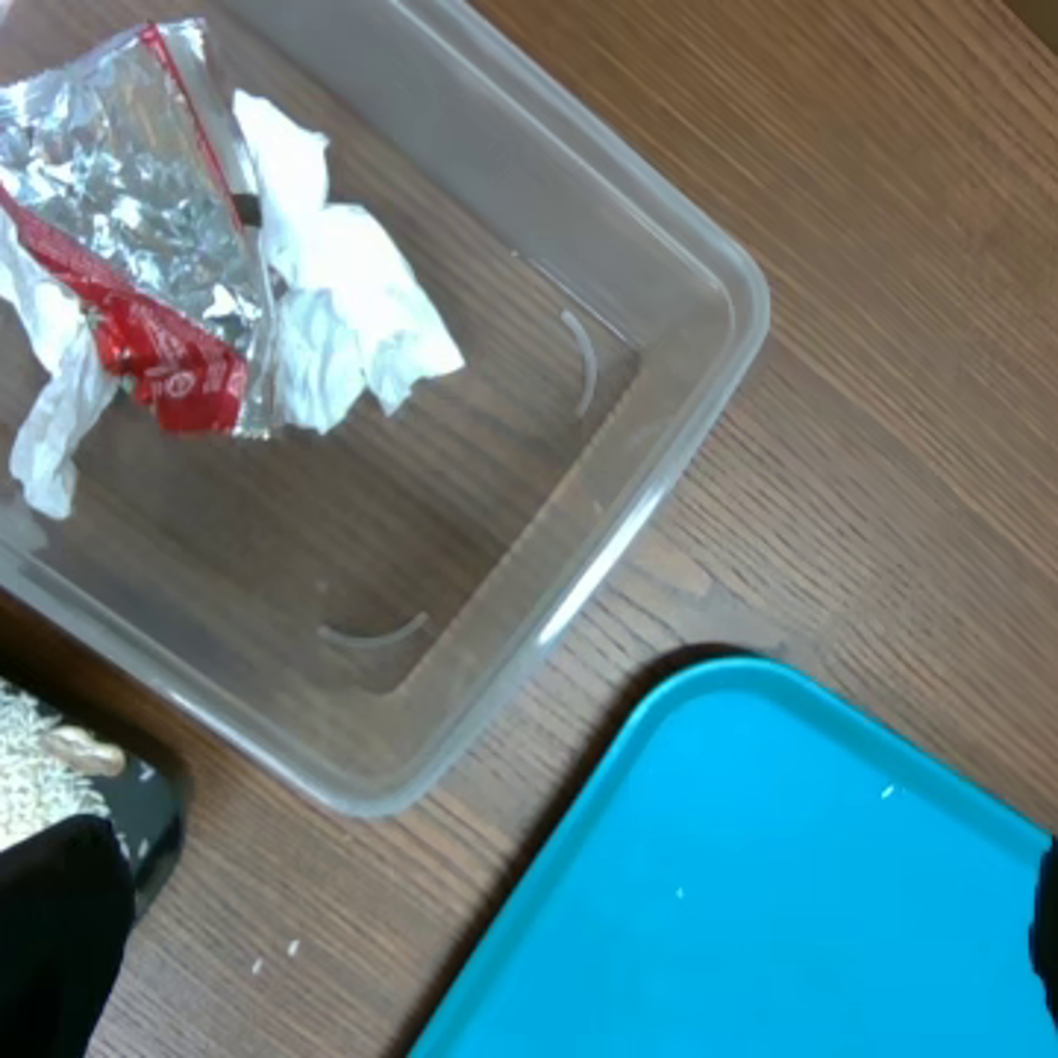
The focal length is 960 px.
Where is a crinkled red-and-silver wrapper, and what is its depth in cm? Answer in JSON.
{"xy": [101, 145], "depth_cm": 27.1}
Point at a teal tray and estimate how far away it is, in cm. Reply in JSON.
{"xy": [768, 906], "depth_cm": 36.5}
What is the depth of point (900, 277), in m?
0.376
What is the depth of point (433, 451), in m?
0.345
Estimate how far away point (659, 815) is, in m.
0.357
